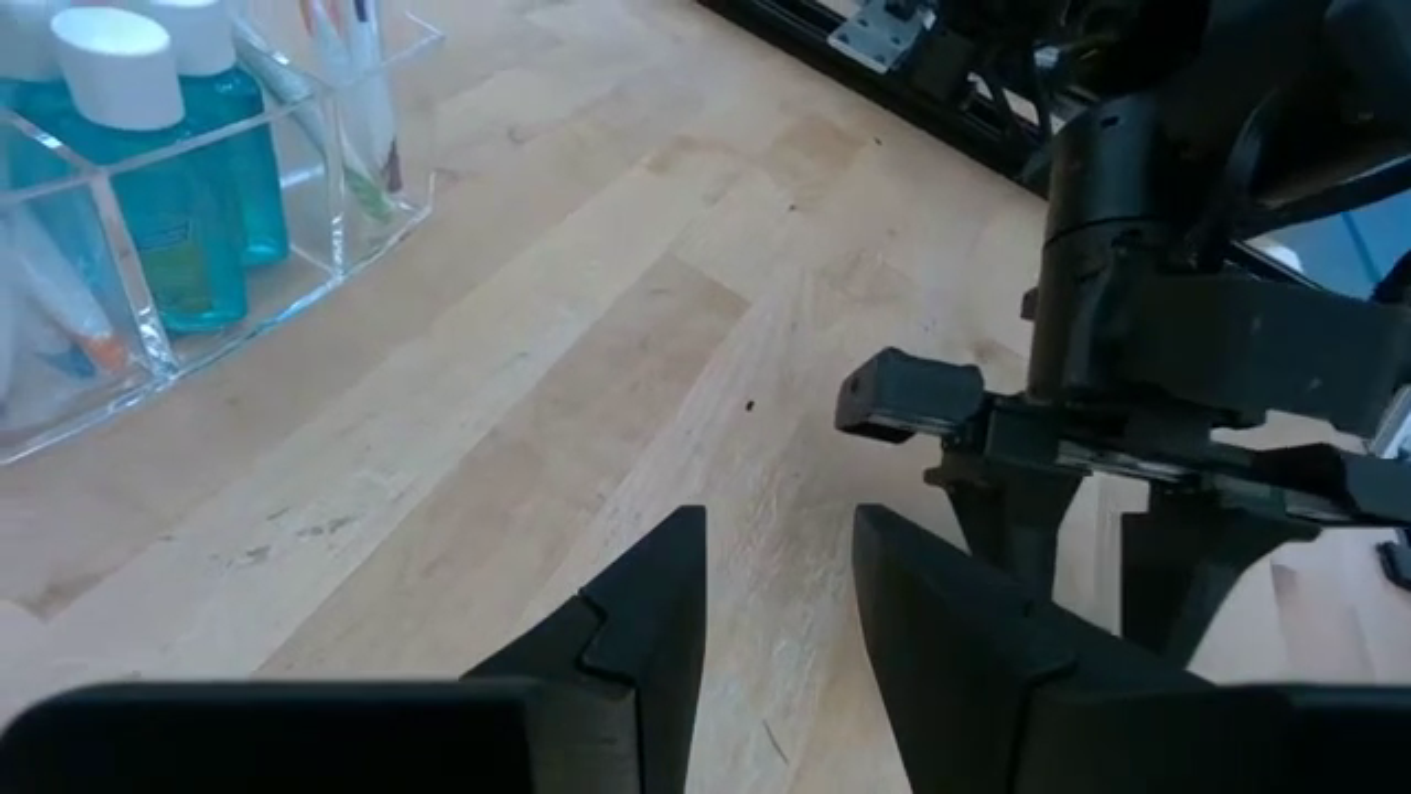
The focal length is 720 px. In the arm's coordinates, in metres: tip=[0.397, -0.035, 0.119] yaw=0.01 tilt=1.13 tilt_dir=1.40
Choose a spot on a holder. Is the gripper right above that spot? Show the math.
Holder: pixel (91, 351)
Going straight down, the gripper lands at: (588, 759)
Gap right in the picture ≈ -0.156 m
Gap up in the picture ≈ 0.084 m
Picture right, in the arm's axes = (cos(yaw), sin(yaw)) = (cos(0.01), sin(0.01)) = (1.000, 0.010)
Picture up, in the arm's axes = (-sin(yaw), cos(yaw)) = (-0.010, 1.000)
Move = gap right * picture right + gap up * picture up = -0.156 * (1.000, 0.010) + 0.084 * (-0.010, 1.000) = (-0.157, 0.082) m
Goal = tip + move = (0.397, -0.035) + (-0.157, 0.082) = (0.240, 0.047) m
Length of the move = sqrt((-0.157)^2 + 0.082^2) = 0.177 m
Lined up (within 0.02 m)? 0.177 >= 0.02, so no
